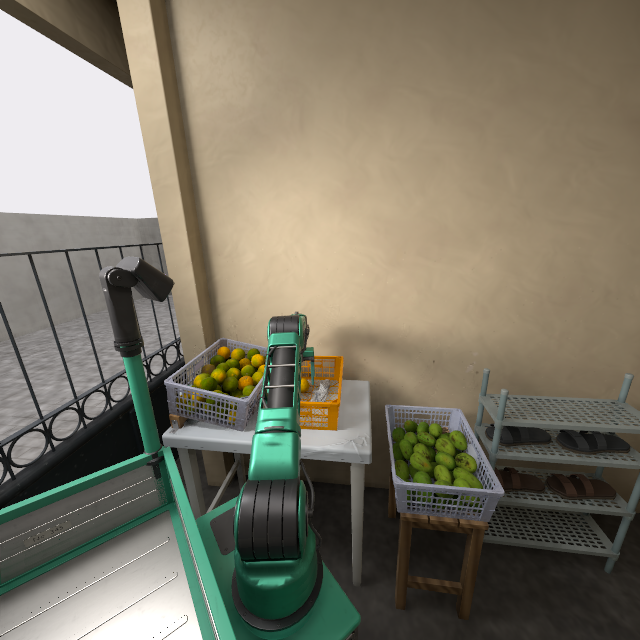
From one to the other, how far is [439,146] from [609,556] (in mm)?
1863

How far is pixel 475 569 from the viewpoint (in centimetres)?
104.3

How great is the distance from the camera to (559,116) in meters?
1.077

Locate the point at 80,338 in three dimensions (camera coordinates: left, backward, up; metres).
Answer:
(3.699, -4.459, -0.286)

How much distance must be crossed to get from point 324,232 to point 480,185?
0.668 metres

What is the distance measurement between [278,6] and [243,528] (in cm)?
166.5

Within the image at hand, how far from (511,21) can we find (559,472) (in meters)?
1.854

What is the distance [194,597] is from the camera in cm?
52.3

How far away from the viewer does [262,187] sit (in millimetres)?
1307

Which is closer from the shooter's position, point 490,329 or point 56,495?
point 56,495

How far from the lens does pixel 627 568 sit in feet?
4.185

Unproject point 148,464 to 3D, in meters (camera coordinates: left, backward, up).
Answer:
(0.388, -0.653, -0.327)

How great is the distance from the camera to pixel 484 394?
1280 millimetres

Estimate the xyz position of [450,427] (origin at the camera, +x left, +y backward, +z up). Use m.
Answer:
(-0.611, -1.352, -0.503)

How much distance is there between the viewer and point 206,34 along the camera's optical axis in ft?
3.820

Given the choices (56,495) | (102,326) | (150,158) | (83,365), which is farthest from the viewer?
(102,326)

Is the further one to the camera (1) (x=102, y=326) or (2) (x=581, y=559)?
(1) (x=102, y=326)

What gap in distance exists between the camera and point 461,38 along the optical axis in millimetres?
1052

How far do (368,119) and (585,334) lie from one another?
132.8 cm

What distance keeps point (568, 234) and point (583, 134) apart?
361 millimetres

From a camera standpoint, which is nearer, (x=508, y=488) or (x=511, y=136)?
(x=511, y=136)

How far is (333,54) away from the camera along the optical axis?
1.122 meters

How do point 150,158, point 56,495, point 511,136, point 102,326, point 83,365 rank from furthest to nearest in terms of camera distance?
point 102,326 → point 83,365 → point 150,158 → point 511,136 → point 56,495
